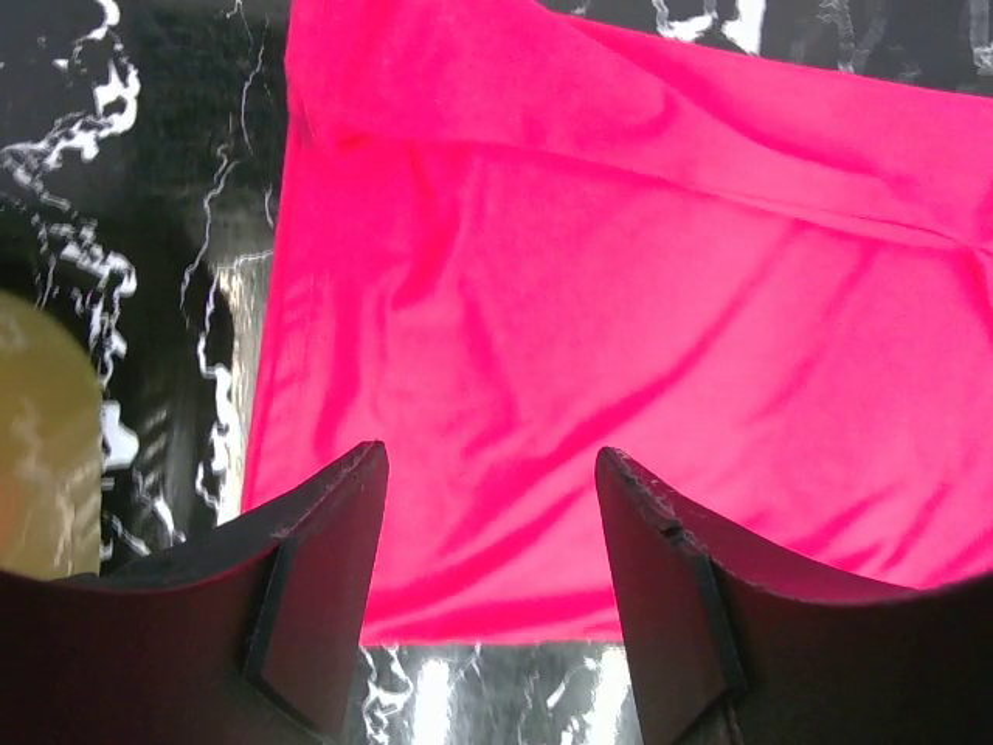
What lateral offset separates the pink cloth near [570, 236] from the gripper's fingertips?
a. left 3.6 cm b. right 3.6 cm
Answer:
b
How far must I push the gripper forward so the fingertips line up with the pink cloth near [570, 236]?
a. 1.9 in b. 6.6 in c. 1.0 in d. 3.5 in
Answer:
b
